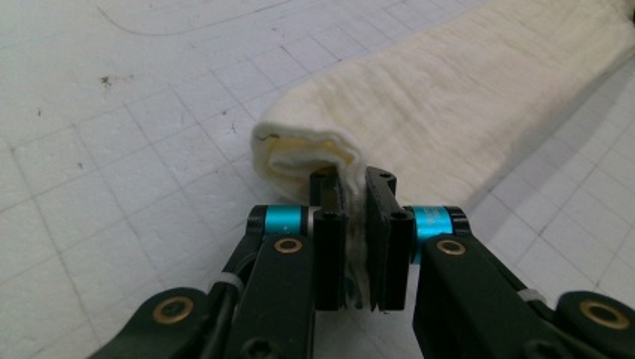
> The folded cloth @ <450, 97> — depth? (in cm)
That's 14.7 cm.
> depth check: the spot at pixel <445, 114> beyond the spot at pixel <391, 238>?
Yep
> What depth would a depth sensor at the camera report for the spot at pixel <60, 84>? (in cm)
It's 13.4 cm away.
> i need the depth for the spot at pixel <583, 275>
(in cm)
The depth is 12.1 cm.
> Length of the straight line joining the folded cloth @ <450, 97> and the spot at pixel <583, 275>? (in cm)
It's about 8.7 cm.
> Between the spot at pixel <445, 114> and the spot at pixel <391, 238>, how far is it? (in cm)
Looks like 8.6 cm.
